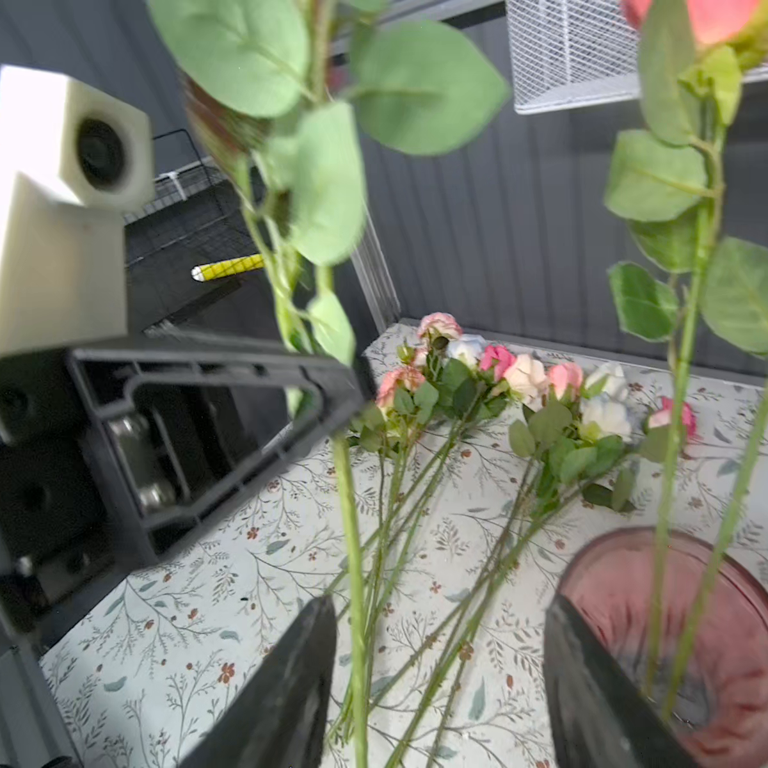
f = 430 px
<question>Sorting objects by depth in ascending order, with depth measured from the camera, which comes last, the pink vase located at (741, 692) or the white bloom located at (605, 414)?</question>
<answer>the white bloom</answer>
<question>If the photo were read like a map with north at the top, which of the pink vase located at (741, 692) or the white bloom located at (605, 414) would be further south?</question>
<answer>the pink vase</answer>
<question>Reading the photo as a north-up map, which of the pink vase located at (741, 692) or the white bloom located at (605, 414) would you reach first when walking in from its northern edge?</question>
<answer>the white bloom</answer>
